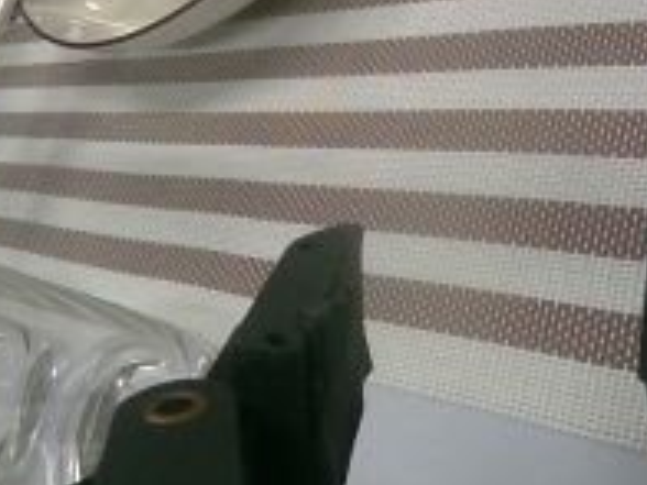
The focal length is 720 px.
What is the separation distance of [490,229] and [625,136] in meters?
0.037

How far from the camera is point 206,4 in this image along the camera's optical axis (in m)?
0.210

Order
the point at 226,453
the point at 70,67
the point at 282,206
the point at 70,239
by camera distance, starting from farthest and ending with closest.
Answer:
the point at 70,67, the point at 70,239, the point at 282,206, the point at 226,453

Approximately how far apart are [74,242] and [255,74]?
9.0cm

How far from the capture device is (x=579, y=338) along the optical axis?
0.144 metres

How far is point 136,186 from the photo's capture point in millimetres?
256

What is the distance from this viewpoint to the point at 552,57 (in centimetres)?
16.7

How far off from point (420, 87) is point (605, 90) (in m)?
0.052

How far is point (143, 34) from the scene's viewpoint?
221 millimetres

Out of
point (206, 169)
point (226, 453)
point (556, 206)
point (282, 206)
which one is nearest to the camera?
point (226, 453)

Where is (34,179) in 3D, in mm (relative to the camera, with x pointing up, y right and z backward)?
(25, -109, -298)

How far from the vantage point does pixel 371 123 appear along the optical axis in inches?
7.79

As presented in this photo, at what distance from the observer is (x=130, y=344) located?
0.693 ft

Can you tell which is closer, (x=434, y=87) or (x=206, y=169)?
(x=434, y=87)

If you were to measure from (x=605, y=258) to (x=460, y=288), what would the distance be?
35 millimetres

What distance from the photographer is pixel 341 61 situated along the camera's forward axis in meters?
0.213

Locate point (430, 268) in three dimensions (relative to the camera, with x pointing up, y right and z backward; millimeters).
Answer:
(-6, 26, -172)

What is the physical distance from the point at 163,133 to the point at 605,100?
0.154 m

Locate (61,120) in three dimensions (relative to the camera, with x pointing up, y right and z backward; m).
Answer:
(0.048, -0.101, -0.300)

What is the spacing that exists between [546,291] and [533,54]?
0.061 meters

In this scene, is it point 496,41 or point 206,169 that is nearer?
point 496,41

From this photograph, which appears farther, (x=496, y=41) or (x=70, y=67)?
(x=70, y=67)

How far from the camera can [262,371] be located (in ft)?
0.242
